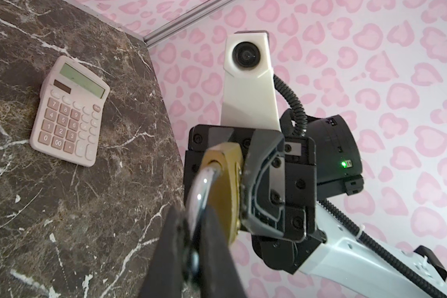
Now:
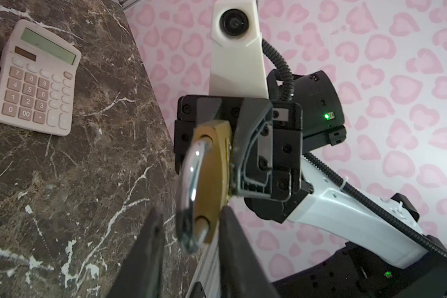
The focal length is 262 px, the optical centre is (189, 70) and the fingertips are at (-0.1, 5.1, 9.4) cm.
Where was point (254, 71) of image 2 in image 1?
[265, 103]
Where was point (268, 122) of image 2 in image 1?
[280, 153]
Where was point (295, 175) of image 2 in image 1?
[310, 214]
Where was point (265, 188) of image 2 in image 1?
[278, 224]
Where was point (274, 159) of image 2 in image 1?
[287, 194]
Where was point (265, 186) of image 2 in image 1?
[278, 221]
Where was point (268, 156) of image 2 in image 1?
[280, 190]
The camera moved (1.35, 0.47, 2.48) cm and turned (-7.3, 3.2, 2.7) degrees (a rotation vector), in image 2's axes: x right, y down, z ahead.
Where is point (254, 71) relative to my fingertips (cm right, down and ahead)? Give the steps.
Same point in image 1: (265, 103)
Lens distortion: small
With the camera's turn undone = (265, 103) rotated by (7.3, -3.2, -2.7) degrees = (250, 66)
Disparity in y = 66 - 71 = -5 px, too small to triangulate
Depth ≈ 20.5 cm
Right of the camera = (x - centre x) · depth / focal length = (254 - 189) · 20.5 / 262 = 5.1 cm
Down from the camera = (y - centre y) · depth / focal length = (71 - 70) · 20.5 / 262 = 0.1 cm
Offset = (right, down, depth) - fingertips = (5.1, 0.1, 20.5) - (-0.1, 5.1, 9.4) = (5.2, -5.0, 11.1) cm
Between the fingers? no
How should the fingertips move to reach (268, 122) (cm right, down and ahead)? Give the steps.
Same point in image 1: (280, 153)
Lens distortion: small
With the camera's turn undone = (280, 153) rotated by (7.3, -3.2, -2.7) degrees = (264, 113)
Disparity in y = 113 - 122 = -9 px, too small to triangulate
Depth ≈ 18.8 cm
Right of the camera ≈ 5.7 cm
Down from the camera ≈ 3.4 cm
Offset = (right, down, depth) - fingertips = (5.7, 3.4, 18.8) - (-0.1, 5.1, 9.4) = (5.8, -1.7, 9.4) cm
Between the fingers? no
